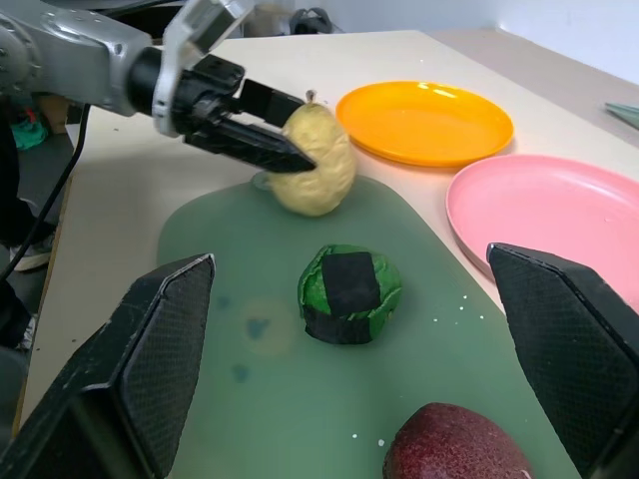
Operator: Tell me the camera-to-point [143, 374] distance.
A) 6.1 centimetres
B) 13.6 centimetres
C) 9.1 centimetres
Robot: A
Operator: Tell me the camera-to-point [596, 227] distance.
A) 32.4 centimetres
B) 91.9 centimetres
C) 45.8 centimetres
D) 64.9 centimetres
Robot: A
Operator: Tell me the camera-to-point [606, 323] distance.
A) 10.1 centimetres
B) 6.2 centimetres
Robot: B
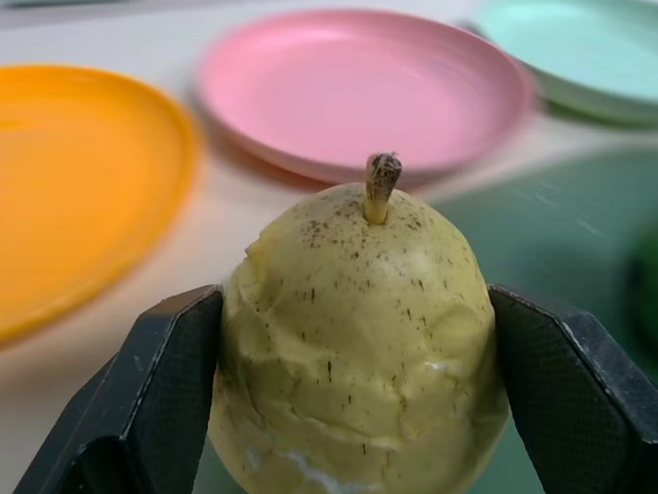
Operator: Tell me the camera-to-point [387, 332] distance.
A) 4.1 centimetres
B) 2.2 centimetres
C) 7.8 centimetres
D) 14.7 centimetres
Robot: C
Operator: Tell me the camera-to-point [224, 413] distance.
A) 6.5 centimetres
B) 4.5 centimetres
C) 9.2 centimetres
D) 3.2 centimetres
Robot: C
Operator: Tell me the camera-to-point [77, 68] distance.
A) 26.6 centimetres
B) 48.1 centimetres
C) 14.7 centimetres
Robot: A
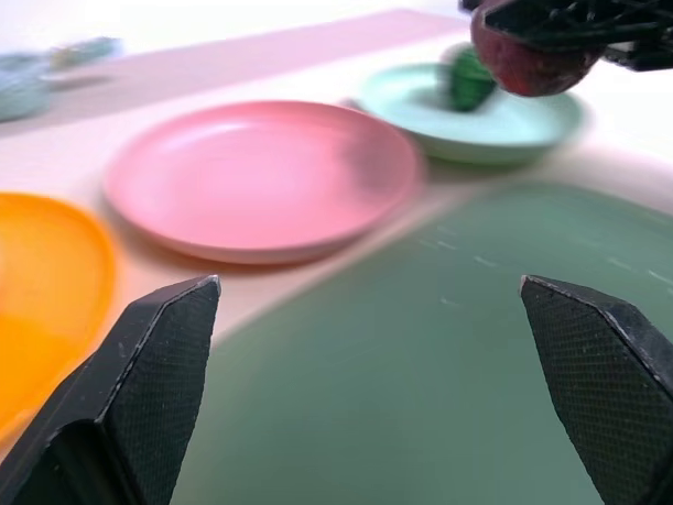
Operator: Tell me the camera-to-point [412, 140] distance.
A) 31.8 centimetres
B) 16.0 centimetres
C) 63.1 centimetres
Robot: A
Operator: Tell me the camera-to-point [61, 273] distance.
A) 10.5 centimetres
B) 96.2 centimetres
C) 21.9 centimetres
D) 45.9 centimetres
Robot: C
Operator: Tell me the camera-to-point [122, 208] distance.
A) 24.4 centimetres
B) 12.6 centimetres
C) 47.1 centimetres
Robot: A
